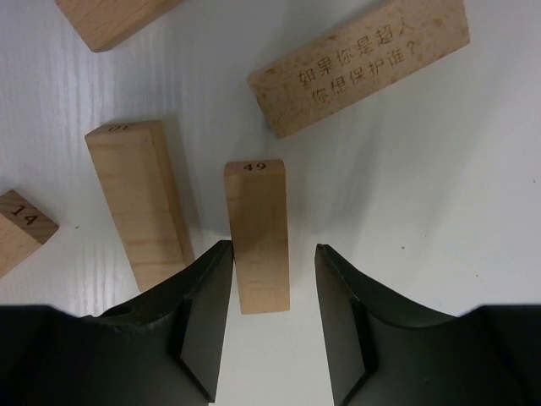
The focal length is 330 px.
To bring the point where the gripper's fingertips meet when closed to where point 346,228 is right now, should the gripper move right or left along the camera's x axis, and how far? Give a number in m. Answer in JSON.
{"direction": "right", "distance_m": 0.036}

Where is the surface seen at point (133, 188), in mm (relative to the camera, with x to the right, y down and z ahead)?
(-55, -7, 128)

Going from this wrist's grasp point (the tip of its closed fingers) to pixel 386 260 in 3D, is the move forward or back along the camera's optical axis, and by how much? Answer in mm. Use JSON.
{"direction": "forward", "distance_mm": 21}

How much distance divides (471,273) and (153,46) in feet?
0.610

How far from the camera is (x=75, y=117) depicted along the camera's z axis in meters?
0.127

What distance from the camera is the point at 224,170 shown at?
13.3cm

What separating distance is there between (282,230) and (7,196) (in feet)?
0.376

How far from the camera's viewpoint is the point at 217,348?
0.125 metres

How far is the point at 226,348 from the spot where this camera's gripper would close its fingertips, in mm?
79

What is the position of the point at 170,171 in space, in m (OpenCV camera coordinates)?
(-0.044, -0.015, 0.136)

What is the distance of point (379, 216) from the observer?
0.157m

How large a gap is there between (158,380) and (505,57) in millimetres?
157

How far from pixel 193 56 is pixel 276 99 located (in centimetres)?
3.5

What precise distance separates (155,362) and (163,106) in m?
0.097

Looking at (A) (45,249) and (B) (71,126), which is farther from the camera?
(A) (45,249)

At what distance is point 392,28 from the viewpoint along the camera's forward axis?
10.8 centimetres

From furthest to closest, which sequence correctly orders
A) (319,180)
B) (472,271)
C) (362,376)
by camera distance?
1. (472,271)
2. (319,180)
3. (362,376)

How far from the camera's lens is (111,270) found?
6.35 inches

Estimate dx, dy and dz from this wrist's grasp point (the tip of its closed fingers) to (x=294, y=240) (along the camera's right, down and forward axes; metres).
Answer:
(0.011, -0.005, 0.011)

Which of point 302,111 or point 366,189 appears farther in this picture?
point 366,189

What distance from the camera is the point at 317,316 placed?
18.5 centimetres

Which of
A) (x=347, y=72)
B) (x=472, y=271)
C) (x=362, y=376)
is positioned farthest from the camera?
(x=472, y=271)

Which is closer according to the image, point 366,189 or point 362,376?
point 362,376

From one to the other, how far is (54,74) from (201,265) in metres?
0.088

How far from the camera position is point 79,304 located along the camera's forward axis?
17.0 cm

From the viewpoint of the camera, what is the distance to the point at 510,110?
0.449 feet

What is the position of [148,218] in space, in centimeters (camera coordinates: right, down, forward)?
(-5.2, 0.5, 13.4)
